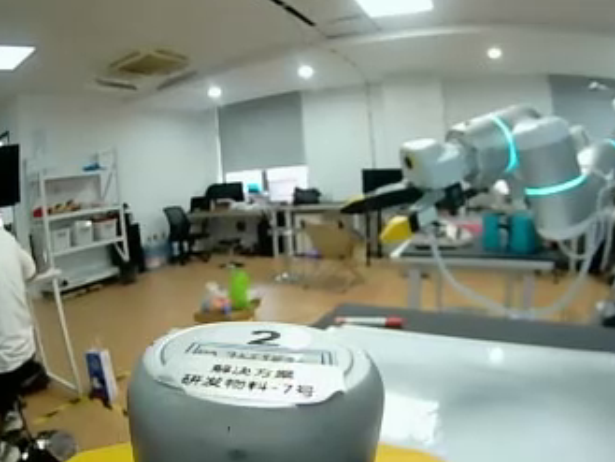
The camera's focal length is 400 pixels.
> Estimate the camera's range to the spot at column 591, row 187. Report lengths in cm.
46.9 cm
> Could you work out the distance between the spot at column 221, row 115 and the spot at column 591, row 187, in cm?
614.2 cm
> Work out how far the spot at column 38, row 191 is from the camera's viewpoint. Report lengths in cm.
397.0 cm
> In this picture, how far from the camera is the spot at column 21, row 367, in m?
1.189 m
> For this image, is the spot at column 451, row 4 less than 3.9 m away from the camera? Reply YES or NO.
YES
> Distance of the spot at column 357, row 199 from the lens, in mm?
659 mm
